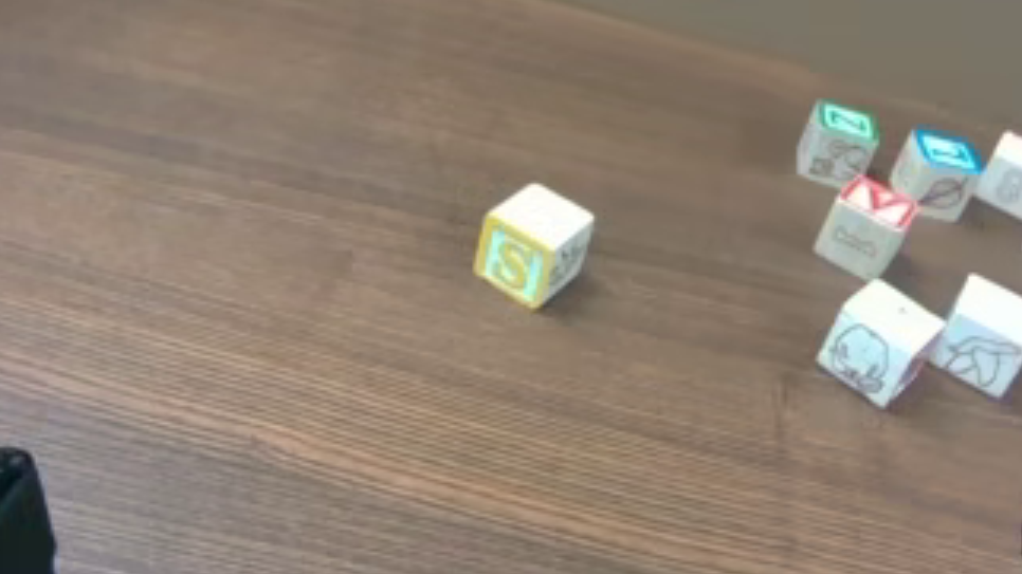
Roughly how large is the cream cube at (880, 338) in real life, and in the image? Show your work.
True size ≈ 3.7 cm
Edges: (850, 384), (906, 300)
Size in pixels = √((906 − 850)² + (384 − 300)²) = 101 px
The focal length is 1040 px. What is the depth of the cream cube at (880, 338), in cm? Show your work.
Depth = focal length × true size ÷ size in pixels = 1040 × 3.7 ÷ 101 = 38.1 cm
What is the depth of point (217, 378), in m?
0.315
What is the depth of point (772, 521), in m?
0.318
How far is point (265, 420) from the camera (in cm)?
30.6
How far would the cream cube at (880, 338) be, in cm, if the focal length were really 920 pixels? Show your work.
Depth = focal length × true size ÷ size in pixels = 920 × 3.7 ÷ 101 = 33.7 cm
